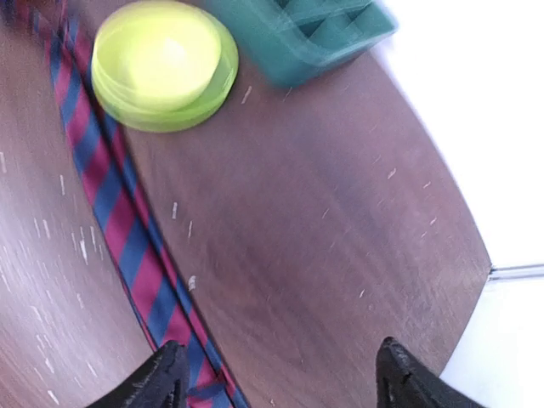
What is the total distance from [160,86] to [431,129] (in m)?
0.46

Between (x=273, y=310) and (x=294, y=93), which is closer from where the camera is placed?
(x=273, y=310)

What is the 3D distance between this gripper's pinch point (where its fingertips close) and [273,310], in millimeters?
189

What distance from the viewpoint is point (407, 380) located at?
0.07 meters

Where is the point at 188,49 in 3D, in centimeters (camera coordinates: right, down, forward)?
(-8.8, -15.3, 25.3)

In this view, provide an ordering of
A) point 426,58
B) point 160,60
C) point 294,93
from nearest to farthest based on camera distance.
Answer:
point 160,60
point 294,93
point 426,58

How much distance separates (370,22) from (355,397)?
528 mm

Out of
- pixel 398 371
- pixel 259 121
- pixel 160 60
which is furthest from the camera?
pixel 259 121

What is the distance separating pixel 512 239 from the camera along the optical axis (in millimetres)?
457

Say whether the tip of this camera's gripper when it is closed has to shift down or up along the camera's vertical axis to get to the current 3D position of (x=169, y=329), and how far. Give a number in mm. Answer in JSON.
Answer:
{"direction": "down", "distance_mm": 57}

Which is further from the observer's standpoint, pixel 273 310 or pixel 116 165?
pixel 273 310

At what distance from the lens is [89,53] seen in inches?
9.50

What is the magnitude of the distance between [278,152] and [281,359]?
222 millimetres

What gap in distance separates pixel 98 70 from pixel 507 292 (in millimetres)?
784

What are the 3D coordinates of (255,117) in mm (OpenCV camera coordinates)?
(-23, -94, 313)

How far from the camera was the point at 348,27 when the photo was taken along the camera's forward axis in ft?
1.30

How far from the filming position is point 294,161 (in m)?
0.32

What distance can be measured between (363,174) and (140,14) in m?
0.32

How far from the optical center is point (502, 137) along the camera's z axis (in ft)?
1.25

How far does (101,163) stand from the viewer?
0.23 metres

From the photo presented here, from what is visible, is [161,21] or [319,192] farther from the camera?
[319,192]

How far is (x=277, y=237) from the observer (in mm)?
293

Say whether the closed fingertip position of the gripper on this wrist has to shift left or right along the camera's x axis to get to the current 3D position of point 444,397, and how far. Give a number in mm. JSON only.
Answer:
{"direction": "right", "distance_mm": 40}

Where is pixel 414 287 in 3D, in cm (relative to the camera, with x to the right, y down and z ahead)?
(19.7, 12.2, 36.7)

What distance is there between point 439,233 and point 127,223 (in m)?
0.44

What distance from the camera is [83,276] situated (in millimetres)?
205

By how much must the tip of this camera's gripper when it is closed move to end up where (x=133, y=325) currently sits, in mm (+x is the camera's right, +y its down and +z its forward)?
(-126, 52, 123)
